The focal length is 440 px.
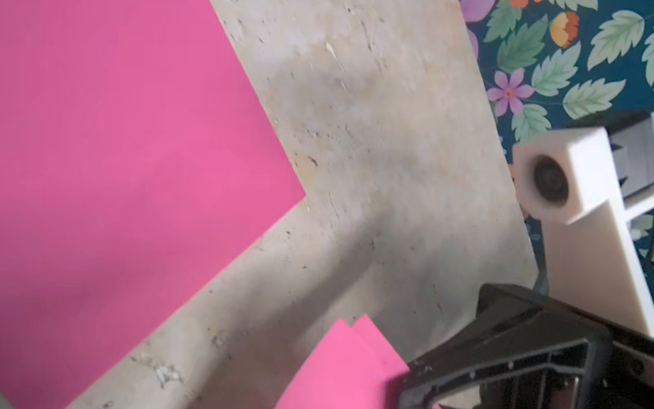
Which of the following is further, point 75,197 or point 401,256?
point 401,256

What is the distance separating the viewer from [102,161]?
0.509 feet

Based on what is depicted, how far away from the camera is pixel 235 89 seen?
211mm

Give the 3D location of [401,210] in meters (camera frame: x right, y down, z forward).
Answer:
(0.053, 0.005, 0.306)

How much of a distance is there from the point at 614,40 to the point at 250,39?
52.5 cm

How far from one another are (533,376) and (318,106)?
0.571 ft

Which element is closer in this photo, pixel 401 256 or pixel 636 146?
pixel 636 146

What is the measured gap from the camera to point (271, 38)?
0.240 m

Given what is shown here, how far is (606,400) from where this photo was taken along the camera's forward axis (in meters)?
0.154

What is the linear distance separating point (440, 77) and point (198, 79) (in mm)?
290

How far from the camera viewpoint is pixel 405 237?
0.304 m

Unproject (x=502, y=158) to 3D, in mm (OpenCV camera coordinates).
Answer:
(219, -52, 533)

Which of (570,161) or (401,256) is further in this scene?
(401,256)

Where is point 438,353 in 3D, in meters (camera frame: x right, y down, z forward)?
(0.043, 0.054, 0.162)

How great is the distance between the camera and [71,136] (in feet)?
0.490

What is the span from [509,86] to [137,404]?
0.622 meters

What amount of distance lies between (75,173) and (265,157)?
0.282ft

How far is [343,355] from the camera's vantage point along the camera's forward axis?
148mm

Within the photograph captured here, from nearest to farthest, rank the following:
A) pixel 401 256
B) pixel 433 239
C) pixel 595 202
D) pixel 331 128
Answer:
pixel 595 202, pixel 331 128, pixel 401 256, pixel 433 239

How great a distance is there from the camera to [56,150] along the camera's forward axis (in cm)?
14.5

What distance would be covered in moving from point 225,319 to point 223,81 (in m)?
0.101

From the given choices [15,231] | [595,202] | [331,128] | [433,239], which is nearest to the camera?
[15,231]

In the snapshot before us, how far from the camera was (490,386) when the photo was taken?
17.3cm
